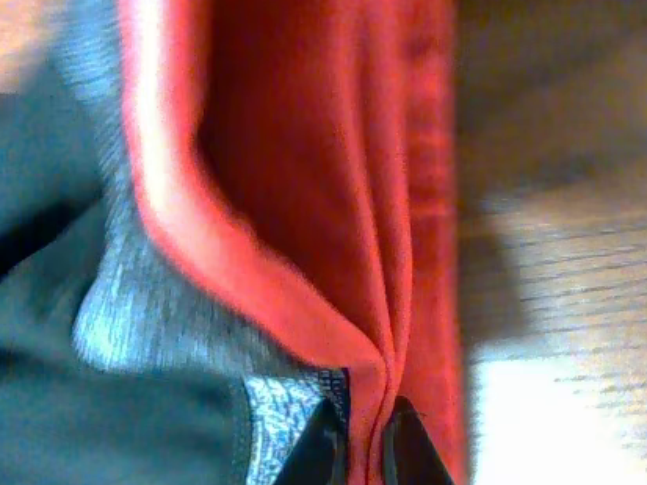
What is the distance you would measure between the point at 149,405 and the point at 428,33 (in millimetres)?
145

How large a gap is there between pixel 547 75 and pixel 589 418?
0.094 m

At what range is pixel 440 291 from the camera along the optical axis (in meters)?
0.136

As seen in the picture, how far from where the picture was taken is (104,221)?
164 mm

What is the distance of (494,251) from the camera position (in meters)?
0.132

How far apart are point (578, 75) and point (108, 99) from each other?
0.127 m

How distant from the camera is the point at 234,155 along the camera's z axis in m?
0.139

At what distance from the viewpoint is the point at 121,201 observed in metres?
0.159

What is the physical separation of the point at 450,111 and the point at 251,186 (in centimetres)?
5.6

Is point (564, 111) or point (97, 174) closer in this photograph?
point (564, 111)

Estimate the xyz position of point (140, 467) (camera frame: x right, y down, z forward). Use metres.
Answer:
(-0.063, 0.079, 0.181)

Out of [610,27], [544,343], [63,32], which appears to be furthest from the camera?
[63,32]

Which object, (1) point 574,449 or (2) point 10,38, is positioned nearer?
(1) point 574,449

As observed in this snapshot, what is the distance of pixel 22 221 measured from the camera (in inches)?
6.88

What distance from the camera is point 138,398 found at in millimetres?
176

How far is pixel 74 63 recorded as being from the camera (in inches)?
6.13

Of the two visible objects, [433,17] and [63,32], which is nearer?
[433,17]

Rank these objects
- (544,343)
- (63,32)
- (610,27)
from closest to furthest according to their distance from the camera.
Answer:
(610,27), (544,343), (63,32)

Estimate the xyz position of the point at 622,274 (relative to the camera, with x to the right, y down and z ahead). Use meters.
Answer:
(0.076, 0.008, 0.123)

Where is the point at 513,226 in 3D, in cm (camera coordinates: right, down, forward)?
(5.0, -0.4, 12.9)

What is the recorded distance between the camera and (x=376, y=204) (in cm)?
12.6

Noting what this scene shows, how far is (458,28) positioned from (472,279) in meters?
0.064
